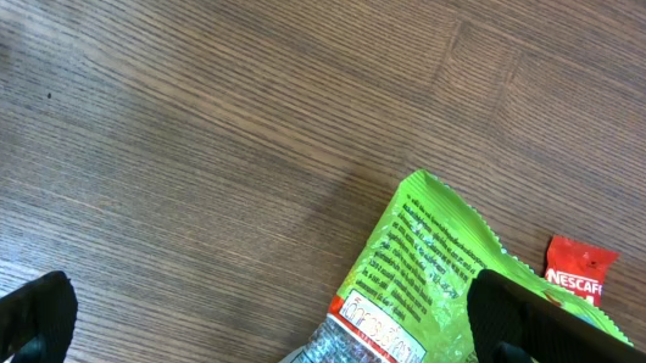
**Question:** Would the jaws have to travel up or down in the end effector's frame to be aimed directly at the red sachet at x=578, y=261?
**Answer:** In the tool frame, the vertical direction toward the red sachet at x=578, y=261 is down.

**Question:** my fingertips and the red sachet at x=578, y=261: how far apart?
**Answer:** The separation between the fingertips and the red sachet at x=578, y=261 measures 19.5 centimeters.

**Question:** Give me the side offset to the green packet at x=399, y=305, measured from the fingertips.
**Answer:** Measured left/right from the fingertips, the green packet at x=399, y=305 sits 5.3 centimeters to the right.

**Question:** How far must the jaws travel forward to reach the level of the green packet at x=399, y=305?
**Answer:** Along the tool axis, the green packet at x=399, y=305 sits beyond the tool tip by 5.1 centimeters.

